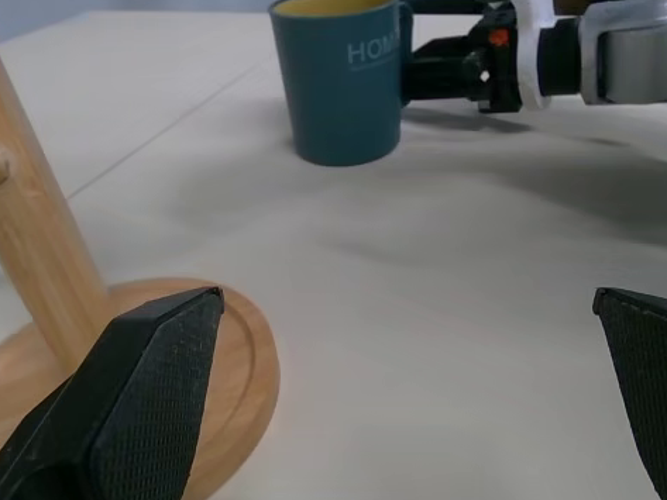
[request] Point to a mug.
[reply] (339, 76)
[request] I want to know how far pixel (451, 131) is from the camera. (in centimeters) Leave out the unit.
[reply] 39.8
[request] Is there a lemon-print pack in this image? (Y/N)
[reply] N
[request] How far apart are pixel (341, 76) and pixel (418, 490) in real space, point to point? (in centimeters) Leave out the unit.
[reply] 23.7
